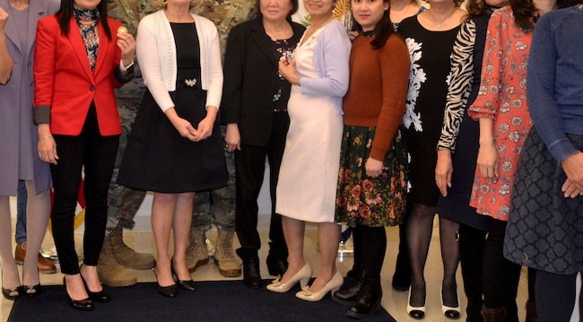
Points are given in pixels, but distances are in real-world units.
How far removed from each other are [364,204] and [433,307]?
70cm

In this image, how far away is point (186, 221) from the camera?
133 inches

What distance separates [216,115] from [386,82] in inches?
33.4

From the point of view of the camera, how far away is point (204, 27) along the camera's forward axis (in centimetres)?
324

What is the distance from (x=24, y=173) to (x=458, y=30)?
81.9 inches

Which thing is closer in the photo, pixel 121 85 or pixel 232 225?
pixel 121 85

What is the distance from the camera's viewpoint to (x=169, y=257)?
376cm

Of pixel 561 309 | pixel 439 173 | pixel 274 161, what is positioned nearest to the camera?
pixel 561 309

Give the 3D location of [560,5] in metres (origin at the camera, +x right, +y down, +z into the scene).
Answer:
(1.00, -0.58, 2.52)

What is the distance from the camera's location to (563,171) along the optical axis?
2266mm

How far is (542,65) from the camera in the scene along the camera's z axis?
2.31 meters

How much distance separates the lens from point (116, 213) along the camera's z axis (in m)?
3.60

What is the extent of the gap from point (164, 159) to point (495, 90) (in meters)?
1.52

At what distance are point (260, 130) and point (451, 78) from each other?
0.98 meters

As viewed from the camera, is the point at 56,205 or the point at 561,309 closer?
the point at 561,309

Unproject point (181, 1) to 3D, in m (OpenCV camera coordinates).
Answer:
(-0.53, -0.76, 3.13)

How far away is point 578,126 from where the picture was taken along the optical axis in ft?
7.40

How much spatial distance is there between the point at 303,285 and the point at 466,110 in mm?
1253

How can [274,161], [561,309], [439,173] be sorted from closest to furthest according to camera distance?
[561,309] → [439,173] → [274,161]

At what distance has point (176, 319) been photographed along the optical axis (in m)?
3.02

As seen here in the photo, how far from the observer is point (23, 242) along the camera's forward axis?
3.72m

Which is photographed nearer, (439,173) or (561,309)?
(561,309)

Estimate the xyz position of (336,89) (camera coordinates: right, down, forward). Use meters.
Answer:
(0.20, -0.32, 3.01)
